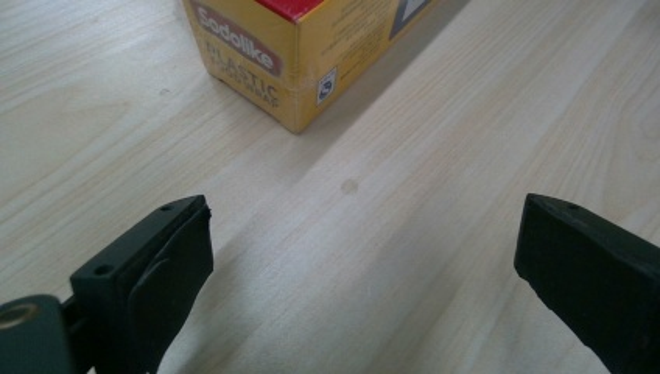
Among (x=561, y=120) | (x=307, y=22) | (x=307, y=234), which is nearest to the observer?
(x=307, y=22)

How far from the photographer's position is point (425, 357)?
0.340 feet

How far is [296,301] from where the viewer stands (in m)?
0.11

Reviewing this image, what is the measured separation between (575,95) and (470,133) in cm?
6.1

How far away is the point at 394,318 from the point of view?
0.11m

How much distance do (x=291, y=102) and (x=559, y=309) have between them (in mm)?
98

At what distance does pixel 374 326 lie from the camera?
106 mm

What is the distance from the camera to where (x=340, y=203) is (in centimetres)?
12.4

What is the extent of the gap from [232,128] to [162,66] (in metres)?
0.04

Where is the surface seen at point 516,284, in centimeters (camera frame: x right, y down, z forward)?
(6.4, 3.4, 11.6)

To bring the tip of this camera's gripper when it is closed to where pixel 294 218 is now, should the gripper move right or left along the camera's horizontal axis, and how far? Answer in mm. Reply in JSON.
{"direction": "left", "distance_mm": 22}

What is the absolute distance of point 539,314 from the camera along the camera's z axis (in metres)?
0.11

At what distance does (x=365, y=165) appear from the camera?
13.1 centimetres

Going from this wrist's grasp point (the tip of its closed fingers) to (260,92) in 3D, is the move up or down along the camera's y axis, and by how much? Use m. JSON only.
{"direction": "up", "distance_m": 0.043}

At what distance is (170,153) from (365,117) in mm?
78

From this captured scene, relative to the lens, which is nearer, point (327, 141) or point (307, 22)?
point (307, 22)

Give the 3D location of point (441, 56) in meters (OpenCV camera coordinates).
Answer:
(0.053, -0.062, 0.161)

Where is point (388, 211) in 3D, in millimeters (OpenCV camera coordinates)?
(21, 9, 124)

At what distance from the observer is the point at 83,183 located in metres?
0.12

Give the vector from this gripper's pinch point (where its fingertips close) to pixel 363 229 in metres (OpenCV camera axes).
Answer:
(0.002, 0.008, 0.007)

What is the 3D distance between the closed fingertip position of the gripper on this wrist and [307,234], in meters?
0.02

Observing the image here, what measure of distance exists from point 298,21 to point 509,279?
0.11 meters

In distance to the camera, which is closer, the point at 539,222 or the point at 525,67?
the point at 539,222

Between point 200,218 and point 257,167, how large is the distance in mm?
47

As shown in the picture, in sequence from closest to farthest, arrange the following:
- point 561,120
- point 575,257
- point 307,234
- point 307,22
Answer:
point 575,257 < point 307,22 < point 307,234 < point 561,120

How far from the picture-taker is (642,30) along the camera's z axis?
7.25 inches

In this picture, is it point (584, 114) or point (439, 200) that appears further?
point (584, 114)
